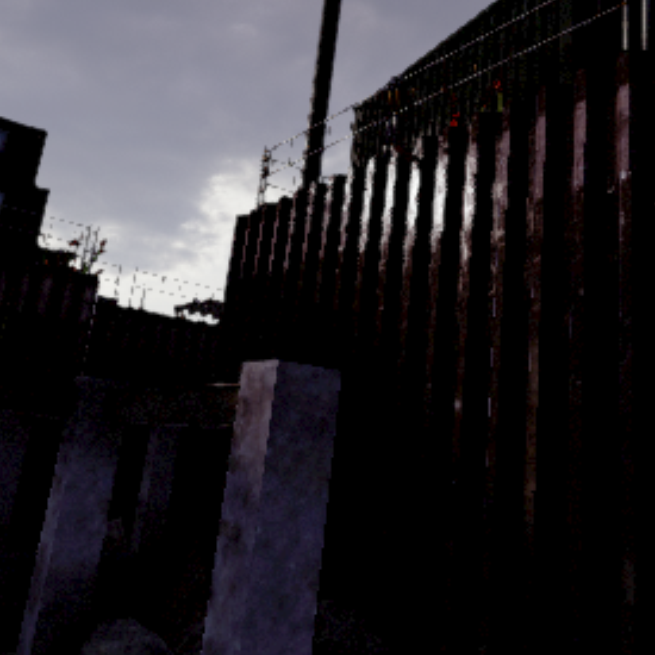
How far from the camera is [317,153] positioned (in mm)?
13199

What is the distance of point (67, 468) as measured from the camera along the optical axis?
1020 cm

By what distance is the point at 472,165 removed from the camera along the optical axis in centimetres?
828

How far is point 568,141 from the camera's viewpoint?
24.1ft

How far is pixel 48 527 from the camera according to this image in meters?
10.3

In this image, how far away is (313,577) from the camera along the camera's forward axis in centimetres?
621

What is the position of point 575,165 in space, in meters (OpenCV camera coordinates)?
(2.40, -1.60, 7.07)

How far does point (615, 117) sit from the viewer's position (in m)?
6.86

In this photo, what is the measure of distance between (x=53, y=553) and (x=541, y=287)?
6.81 meters

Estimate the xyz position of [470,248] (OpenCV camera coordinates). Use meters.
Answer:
(1.56, -0.90, 8.10)

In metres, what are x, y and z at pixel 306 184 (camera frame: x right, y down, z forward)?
(-0.35, -2.58, 13.10)

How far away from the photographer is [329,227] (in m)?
10.7

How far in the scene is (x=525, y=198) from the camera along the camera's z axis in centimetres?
770
